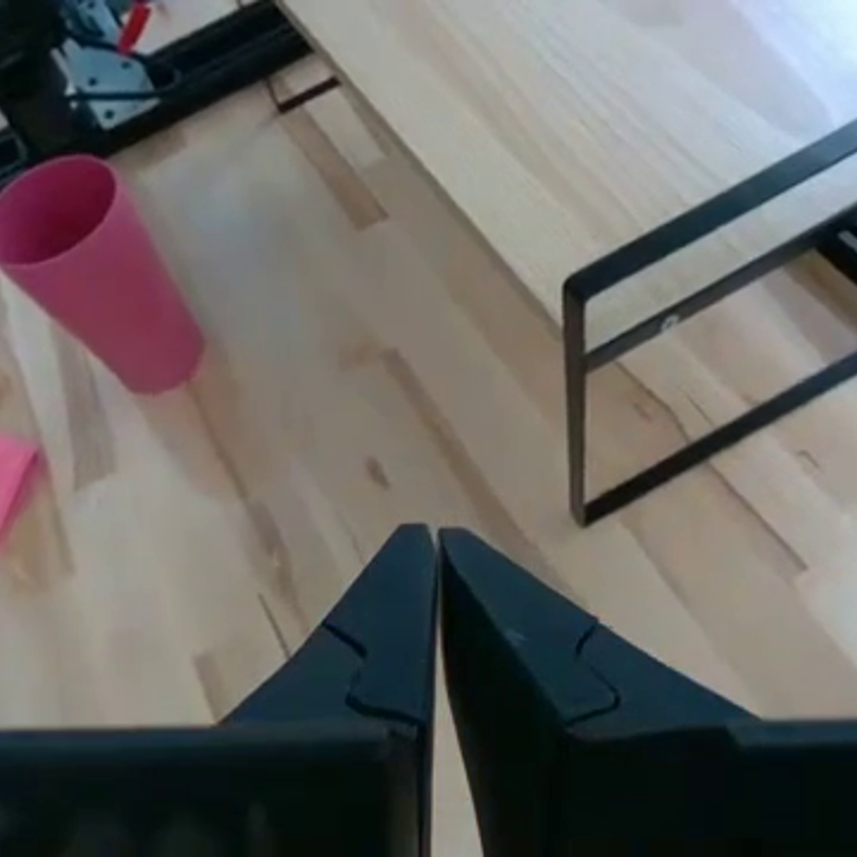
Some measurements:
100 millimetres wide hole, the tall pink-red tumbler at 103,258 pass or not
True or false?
true
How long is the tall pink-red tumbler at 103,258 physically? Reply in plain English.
In real life, the tall pink-red tumbler at 103,258 is about 141 millimetres long.
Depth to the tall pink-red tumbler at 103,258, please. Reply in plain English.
The distance from the camera to the tall pink-red tumbler at 103,258 is 386 millimetres.
